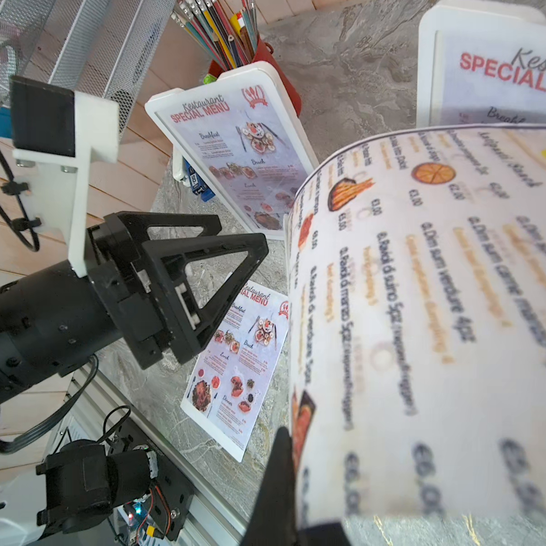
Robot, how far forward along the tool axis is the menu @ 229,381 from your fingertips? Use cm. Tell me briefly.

I'd say 26.6 centimeters.

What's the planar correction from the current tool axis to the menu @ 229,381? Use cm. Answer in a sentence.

Move the gripper 9.9 centimeters to the left and 24.8 centimeters down.

